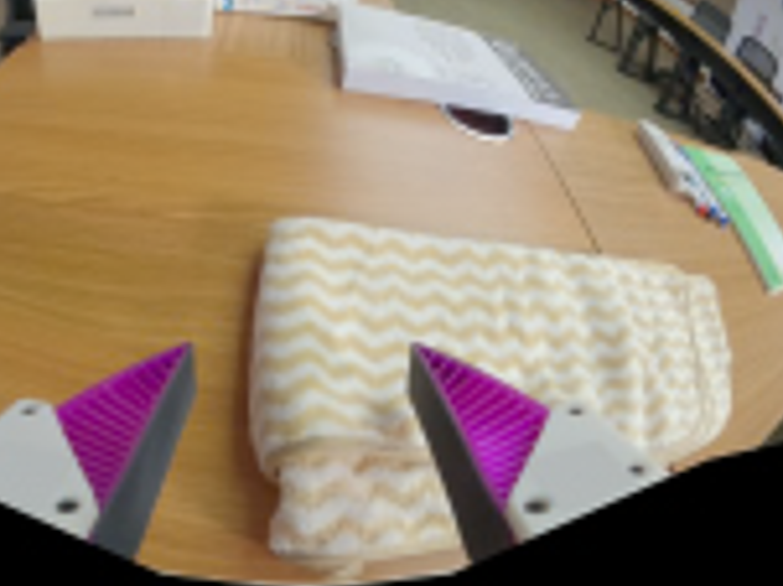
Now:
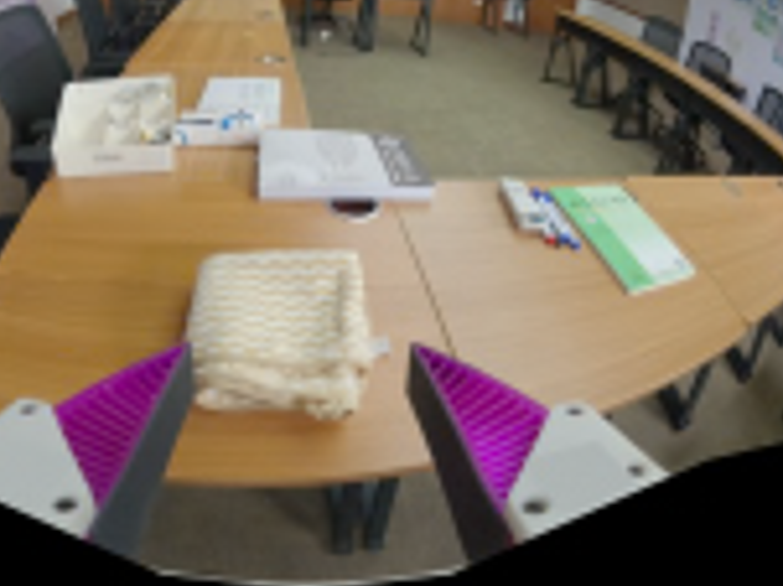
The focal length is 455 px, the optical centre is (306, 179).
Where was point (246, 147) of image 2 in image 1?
[318, 22]
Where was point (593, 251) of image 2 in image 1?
[735, 232]
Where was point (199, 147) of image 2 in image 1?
[249, 15]
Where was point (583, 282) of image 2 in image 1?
[735, 271]
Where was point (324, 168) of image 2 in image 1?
[436, 60]
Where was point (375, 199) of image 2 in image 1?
[506, 115]
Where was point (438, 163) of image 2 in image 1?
hidden
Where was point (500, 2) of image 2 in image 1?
out of view
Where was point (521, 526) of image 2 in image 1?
on the gripper
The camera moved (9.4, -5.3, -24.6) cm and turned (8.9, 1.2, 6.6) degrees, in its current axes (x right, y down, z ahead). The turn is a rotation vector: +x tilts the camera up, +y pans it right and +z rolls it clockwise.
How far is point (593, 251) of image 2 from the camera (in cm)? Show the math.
Match in image 1: (735, 232)
Lens distortion: too large to triangulate
Depth ≈ 62.4 cm
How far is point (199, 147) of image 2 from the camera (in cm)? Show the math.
Match in image 1: (249, 15)
Lens distortion: too large to triangulate
Depth ≈ 82.7 cm
